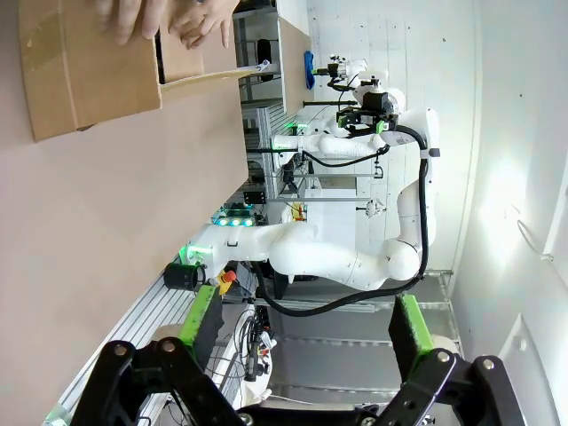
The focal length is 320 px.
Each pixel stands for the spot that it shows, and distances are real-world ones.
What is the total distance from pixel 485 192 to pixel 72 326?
3.618m

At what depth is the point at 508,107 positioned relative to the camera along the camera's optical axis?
233.8 centimetres

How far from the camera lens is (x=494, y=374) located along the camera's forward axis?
79 mm

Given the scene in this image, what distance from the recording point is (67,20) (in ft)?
0.808

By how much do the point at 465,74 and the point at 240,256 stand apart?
126.09 inches

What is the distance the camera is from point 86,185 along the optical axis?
44.0 cm

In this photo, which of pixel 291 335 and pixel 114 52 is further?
pixel 291 335

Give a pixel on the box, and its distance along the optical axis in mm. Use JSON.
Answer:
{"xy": [90, 72], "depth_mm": 274}

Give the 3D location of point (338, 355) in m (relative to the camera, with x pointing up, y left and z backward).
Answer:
(-1.480, -0.590, -3.221)

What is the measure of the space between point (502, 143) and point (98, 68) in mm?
3258

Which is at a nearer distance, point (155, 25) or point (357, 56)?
point (155, 25)

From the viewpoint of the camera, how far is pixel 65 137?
388 mm

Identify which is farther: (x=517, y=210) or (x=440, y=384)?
(x=517, y=210)

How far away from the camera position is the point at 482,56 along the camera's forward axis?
8.738ft

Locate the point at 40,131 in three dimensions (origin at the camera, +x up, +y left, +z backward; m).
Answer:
(0.112, 0.317, -0.323)

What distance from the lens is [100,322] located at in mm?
465

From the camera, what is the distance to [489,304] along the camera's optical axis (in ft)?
9.065

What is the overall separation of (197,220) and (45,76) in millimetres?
555
